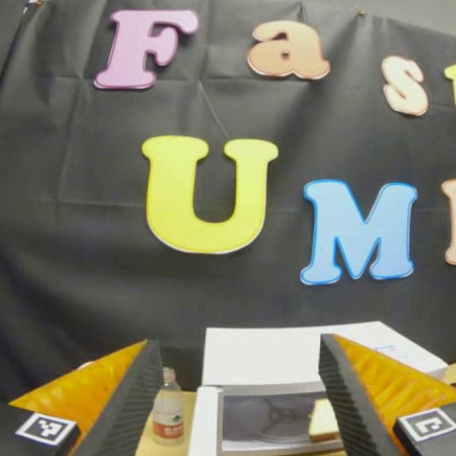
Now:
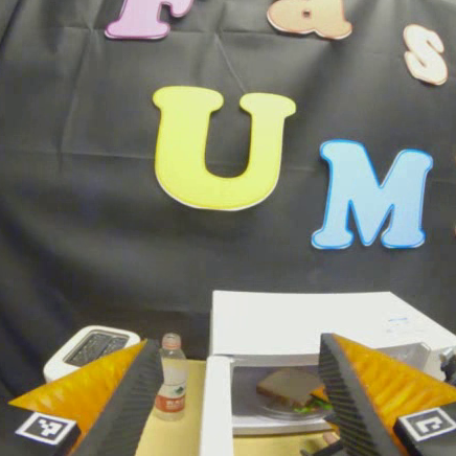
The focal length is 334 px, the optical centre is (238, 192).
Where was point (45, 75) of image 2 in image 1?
[39, 126]
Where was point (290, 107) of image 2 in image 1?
[272, 151]
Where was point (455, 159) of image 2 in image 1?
[440, 187]
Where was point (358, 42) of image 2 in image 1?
[337, 80]
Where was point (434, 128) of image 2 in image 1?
[417, 158]
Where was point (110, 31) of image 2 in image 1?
[98, 81]
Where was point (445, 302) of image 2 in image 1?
[438, 327]
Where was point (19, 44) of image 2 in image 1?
[13, 94]
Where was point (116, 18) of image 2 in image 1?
[104, 68]
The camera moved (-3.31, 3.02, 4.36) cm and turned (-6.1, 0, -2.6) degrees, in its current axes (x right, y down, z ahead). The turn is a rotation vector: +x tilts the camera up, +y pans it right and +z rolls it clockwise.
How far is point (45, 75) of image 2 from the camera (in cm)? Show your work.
Same point in image 1: (39, 126)
Lens distortion: too large to triangulate
Estimated depth ≈ 71.7 cm
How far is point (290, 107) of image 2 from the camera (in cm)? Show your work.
Same point in image 1: (272, 151)
Lens distortion: too large to triangulate
Estimated depth ≈ 82.9 cm
